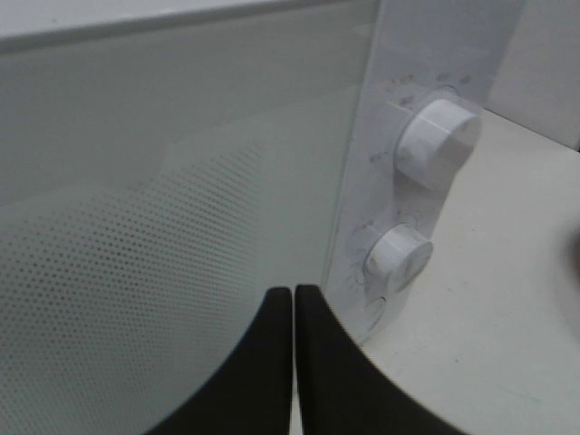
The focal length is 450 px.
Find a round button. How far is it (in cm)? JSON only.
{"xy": [438, 140], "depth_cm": 19.1}
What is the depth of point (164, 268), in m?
0.138
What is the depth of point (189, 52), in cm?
11.0
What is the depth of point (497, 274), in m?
0.399
